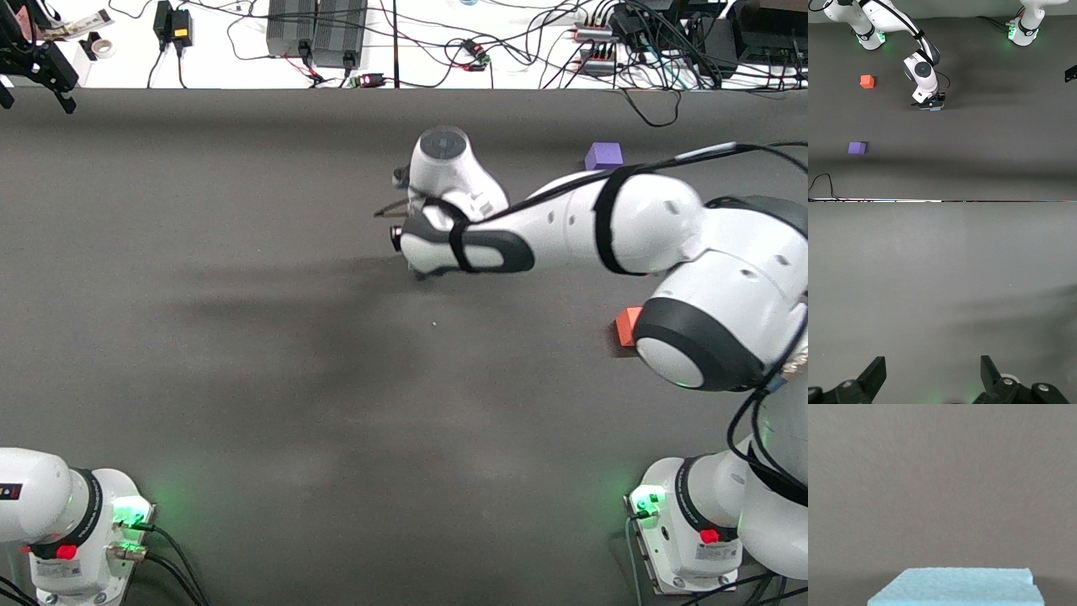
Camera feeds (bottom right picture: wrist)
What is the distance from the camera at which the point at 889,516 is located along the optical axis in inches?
8.29

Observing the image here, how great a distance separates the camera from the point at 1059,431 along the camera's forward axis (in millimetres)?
199

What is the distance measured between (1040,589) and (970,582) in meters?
0.05

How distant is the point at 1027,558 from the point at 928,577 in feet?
0.19

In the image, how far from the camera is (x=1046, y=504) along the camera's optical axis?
0.20m

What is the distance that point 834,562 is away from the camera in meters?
0.21

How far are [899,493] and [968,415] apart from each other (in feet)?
0.19

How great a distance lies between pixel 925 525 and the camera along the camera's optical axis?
208mm

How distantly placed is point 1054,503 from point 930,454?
2.92 inches

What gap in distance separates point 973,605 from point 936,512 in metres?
0.09

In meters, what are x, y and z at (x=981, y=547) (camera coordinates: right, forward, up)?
(0.022, 0.204, -0.024)

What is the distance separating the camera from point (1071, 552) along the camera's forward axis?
198 millimetres

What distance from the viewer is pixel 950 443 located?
206 mm

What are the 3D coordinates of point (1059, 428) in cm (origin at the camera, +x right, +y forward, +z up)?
(6.4, 19.9, 4.2)

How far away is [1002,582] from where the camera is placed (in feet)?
0.56

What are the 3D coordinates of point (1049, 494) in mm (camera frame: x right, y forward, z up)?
(60, 199, 6)

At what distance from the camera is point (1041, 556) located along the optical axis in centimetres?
20.0

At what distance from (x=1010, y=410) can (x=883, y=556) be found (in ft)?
0.35
